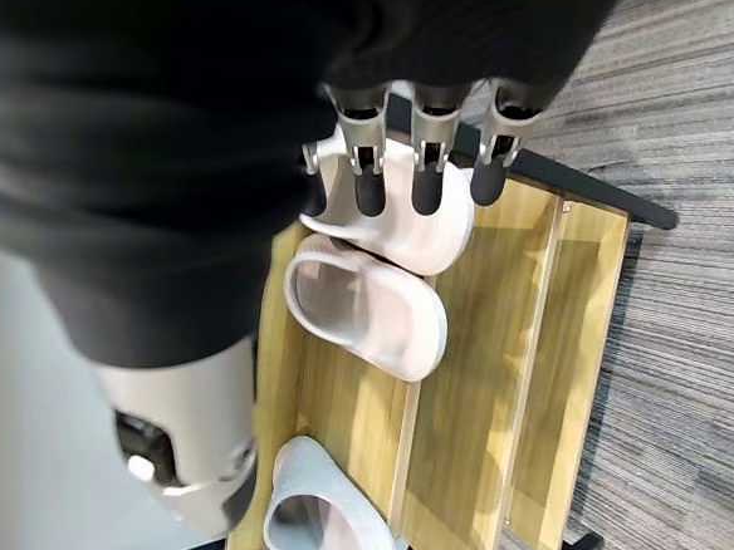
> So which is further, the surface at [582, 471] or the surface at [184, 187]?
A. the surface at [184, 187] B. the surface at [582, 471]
B.
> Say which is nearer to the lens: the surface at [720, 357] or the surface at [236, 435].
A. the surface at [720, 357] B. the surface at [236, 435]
B.
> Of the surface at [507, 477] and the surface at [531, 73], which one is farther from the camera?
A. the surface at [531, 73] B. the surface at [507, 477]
B.
